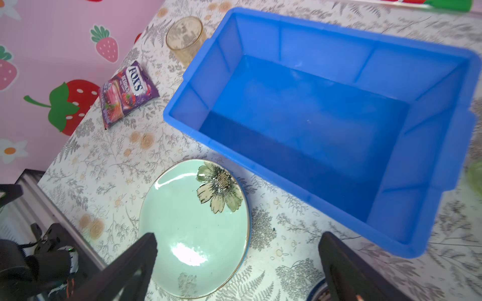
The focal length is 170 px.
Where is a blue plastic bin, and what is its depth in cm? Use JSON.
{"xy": [334, 108], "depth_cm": 31.3}
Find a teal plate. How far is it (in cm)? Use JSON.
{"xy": [203, 238], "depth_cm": 29.1}
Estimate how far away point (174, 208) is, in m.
0.316
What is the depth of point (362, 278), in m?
0.064
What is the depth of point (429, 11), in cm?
33.4
